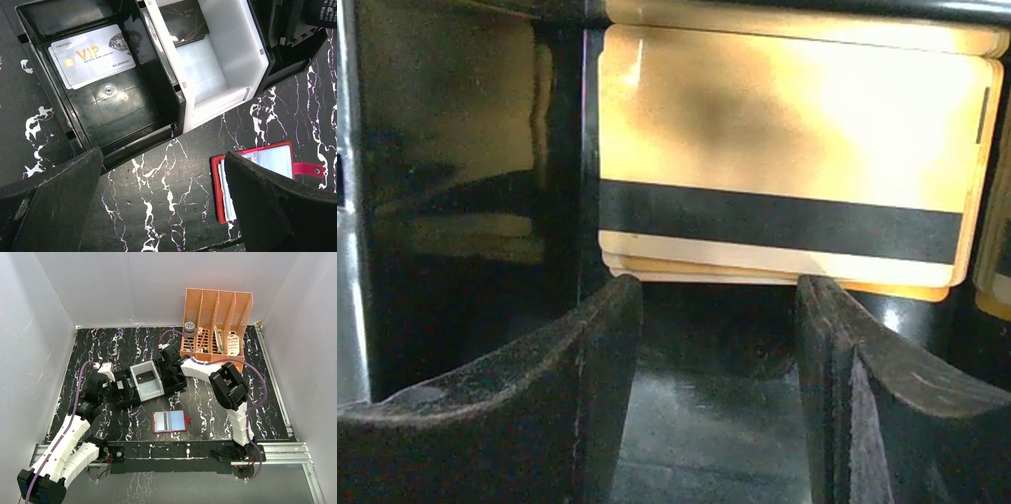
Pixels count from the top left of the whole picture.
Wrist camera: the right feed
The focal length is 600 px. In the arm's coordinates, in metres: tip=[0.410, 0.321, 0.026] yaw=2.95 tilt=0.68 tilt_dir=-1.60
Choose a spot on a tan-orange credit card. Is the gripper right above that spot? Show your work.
Tan-orange credit card: pixel (788, 138)
Where the gripper would land: (717, 284)
Gap right in the picture ≈ 0.017 m
Gap up in the picture ≈ 0.037 m
Picture right, in the arm's axes = (cos(yaw), sin(yaw)) = (cos(2.95), sin(2.95)) = (-0.982, 0.190)
Picture up, in the arm's axes = (-sin(yaw), cos(yaw)) = (-0.190, -0.982)
Move = gap right × picture right + gap up × picture up = 0.017 × (-0.982, 0.190) + 0.037 × (-0.190, -0.982) = (-0.024, -0.033) m
Goal = tip + move = (0.410, 0.321) + (-0.024, -0.033) = (0.386, 0.288) m
Distance to move = √((-0.024)² + (-0.033)²) = 0.041 m
Lined up (within 0.02 m)? 0.041 ≥ 0.02, so no
